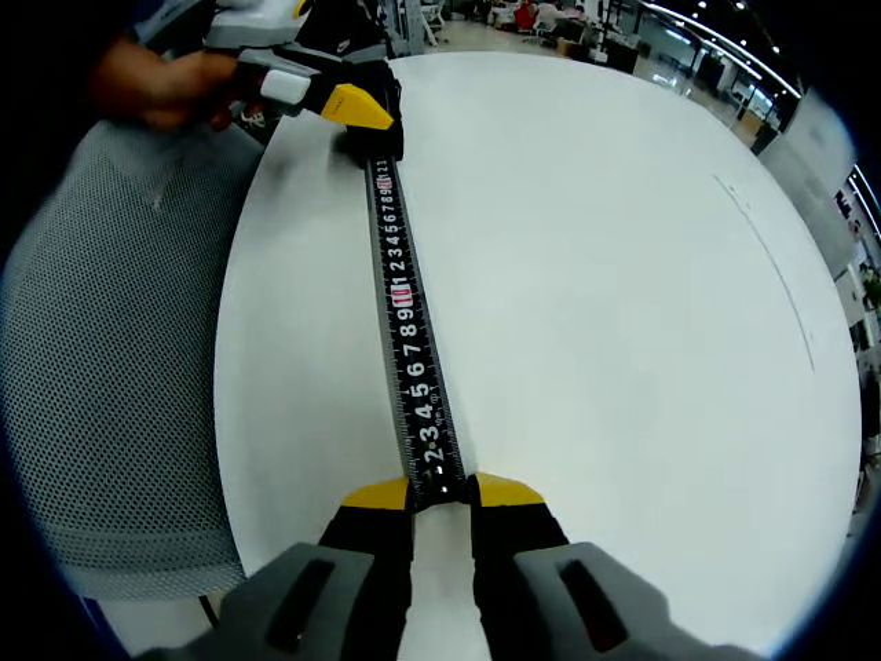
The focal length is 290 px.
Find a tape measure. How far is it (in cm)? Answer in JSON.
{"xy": [420, 405], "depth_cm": 12.7}
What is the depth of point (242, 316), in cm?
16.2
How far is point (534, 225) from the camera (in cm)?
17.8
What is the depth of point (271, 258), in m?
0.178
